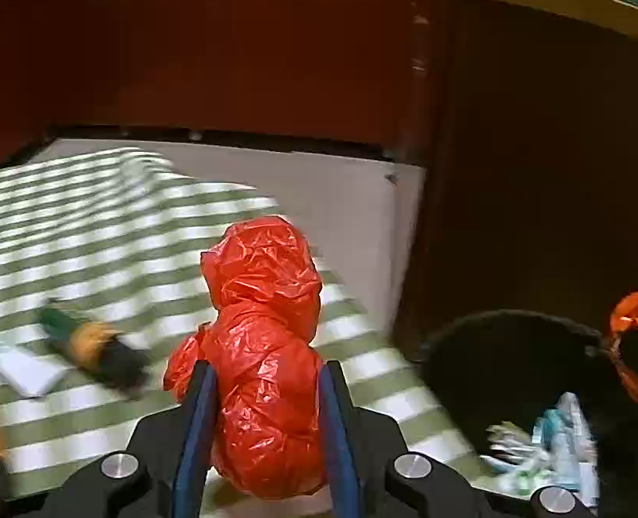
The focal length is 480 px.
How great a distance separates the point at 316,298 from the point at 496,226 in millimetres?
559

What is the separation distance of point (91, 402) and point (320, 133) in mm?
1664

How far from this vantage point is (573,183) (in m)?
0.585

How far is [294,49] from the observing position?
1.578 metres

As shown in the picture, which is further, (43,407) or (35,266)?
(35,266)

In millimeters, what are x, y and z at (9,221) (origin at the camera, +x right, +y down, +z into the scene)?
(-267, -34, 354)

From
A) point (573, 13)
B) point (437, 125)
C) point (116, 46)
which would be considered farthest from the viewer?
point (116, 46)

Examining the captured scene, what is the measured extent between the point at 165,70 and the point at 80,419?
68.21 inches

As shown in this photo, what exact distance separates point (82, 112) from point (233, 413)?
80.85 inches

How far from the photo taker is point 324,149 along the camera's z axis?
6.120 ft

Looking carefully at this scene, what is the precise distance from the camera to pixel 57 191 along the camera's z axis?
0.401 m

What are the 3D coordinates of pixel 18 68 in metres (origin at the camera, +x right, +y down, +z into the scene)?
(-1.156, -0.756, 1.498)

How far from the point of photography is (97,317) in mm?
254

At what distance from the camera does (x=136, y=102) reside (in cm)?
176.0

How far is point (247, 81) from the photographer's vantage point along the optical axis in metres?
1.668

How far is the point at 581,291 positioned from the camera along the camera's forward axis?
26.91 inches

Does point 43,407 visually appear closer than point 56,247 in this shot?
Yes
